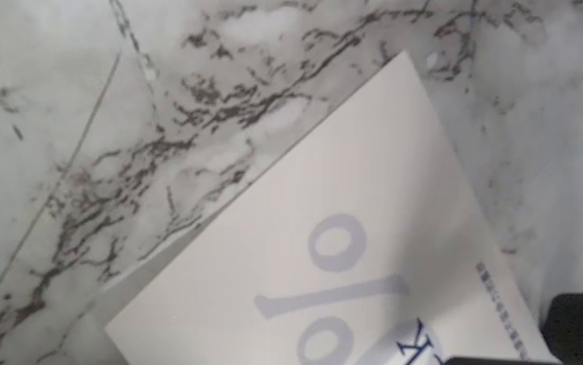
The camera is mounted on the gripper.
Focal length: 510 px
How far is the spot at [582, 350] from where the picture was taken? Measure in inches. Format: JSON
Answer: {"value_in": 6.2}
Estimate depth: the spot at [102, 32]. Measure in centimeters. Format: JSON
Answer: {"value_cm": 8.6}
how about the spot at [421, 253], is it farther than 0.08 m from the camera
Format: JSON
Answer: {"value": true}
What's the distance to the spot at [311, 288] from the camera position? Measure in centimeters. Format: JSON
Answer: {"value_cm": 11.2}
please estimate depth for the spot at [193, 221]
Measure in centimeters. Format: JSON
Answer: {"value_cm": 9.7}
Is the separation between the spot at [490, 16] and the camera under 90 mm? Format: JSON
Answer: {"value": false}
